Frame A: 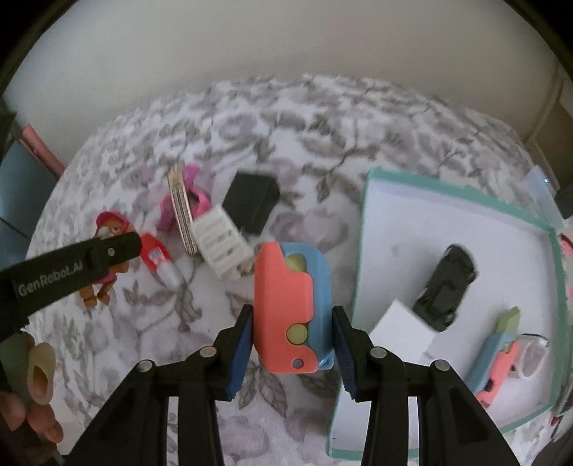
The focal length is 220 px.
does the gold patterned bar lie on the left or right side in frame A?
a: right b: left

b

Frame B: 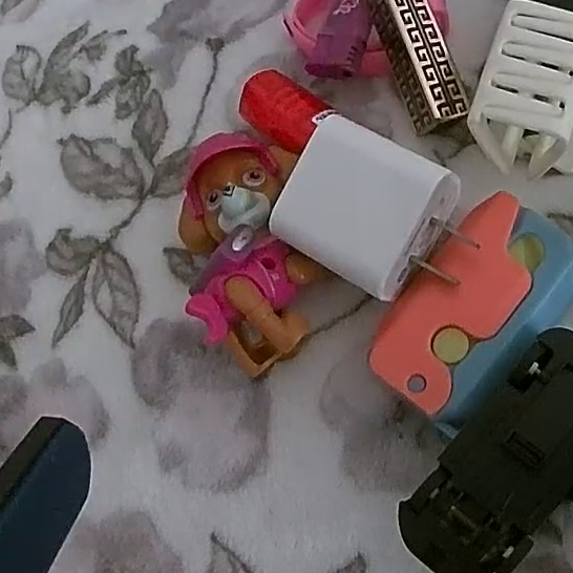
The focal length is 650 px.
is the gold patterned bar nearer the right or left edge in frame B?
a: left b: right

b

